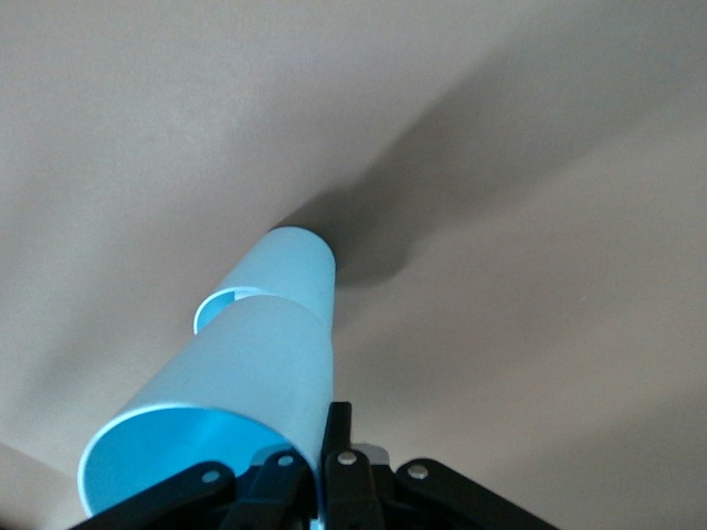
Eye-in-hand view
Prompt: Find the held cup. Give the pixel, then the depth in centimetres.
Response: (242, 387), 12.7 cm

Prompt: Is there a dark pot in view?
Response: no

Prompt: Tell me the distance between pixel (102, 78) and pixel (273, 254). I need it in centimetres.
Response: Best guess: 14.2 cm.

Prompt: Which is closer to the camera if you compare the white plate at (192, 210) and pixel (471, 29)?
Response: The camera can't see the white plate from here.

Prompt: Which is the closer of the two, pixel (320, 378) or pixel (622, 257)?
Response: Pixel (320, 378) is nearer the lens.

